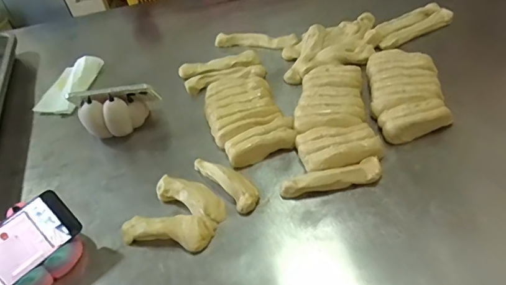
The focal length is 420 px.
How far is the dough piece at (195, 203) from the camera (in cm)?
64.3
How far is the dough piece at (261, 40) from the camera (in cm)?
94.7
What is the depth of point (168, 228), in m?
0.59
